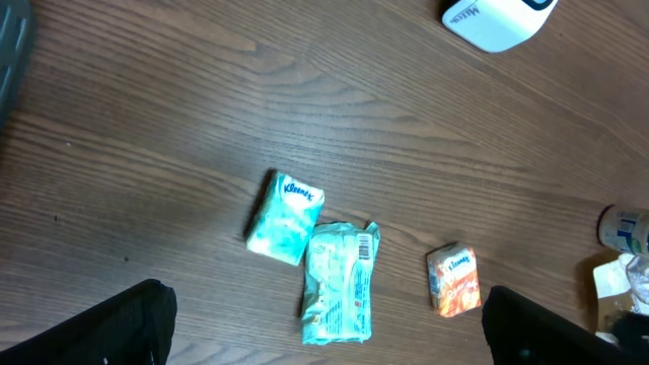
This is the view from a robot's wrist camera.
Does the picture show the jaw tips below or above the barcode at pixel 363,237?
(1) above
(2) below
2
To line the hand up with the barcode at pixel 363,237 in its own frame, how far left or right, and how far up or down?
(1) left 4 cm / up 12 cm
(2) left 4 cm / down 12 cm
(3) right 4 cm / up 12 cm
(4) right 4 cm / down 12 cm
4
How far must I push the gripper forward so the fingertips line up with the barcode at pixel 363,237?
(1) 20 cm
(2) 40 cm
1
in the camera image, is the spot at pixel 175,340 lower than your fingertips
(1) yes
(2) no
1
